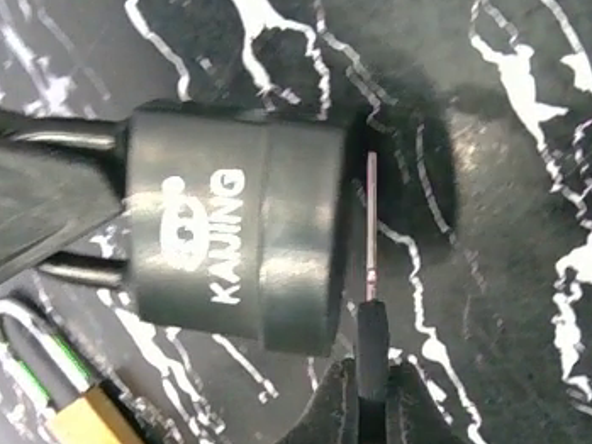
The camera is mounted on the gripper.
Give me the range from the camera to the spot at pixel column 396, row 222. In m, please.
Roughly 0.180 metres.
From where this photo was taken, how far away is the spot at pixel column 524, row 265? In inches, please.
About 6.4 inches from the camera.
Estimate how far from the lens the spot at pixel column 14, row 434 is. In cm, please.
Looks like 47.2 centimetres.
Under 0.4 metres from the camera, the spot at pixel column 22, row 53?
Yep
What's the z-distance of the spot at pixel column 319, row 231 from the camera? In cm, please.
About 16.0 centimetres from the camera.
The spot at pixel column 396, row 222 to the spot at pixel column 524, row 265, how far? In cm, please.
Estimated: 3.4 centimetres.
